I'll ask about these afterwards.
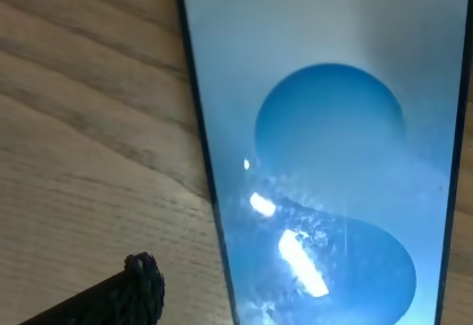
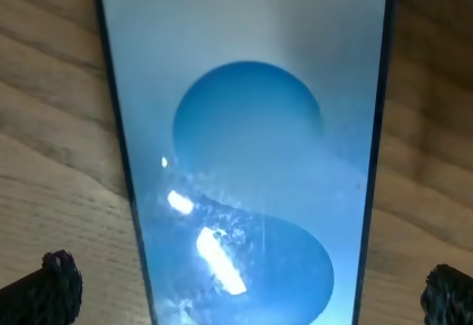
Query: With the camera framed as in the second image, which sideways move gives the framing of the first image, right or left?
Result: left
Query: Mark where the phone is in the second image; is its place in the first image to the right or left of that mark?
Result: right
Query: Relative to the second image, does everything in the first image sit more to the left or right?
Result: right
